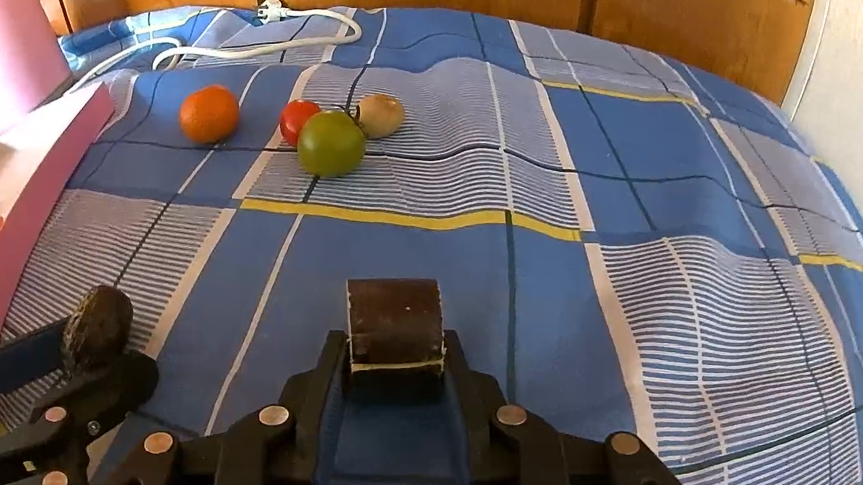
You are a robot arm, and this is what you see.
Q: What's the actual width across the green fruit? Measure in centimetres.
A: approx. 3.3 centimeters
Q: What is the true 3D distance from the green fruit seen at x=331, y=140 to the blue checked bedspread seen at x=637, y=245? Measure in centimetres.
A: approx. 14.9 centimeters
